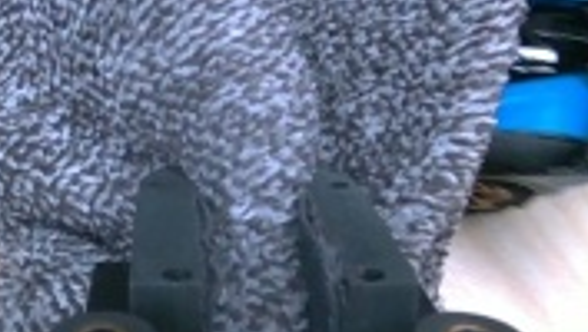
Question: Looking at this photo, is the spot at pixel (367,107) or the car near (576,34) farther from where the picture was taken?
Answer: car near (576,34)

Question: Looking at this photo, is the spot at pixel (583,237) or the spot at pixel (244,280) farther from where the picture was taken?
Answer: spot at pixel (583,237)

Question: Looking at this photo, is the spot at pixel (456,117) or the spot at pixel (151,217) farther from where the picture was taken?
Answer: spot at pixel (456,117)

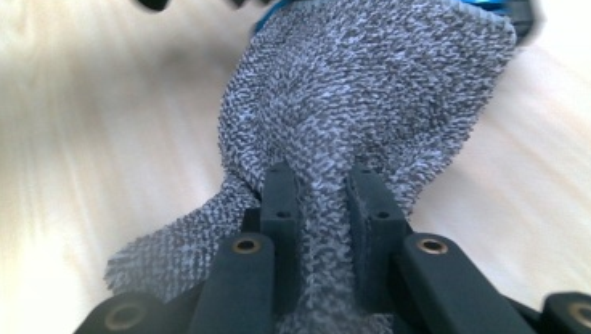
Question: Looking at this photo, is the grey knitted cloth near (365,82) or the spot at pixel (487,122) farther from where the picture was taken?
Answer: spot at pixel (487,122)

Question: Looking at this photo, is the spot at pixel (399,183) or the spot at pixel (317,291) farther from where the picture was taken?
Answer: spot at pixel (399,183)

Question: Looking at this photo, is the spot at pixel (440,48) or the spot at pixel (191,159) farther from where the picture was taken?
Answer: spot at pixel (191,159)

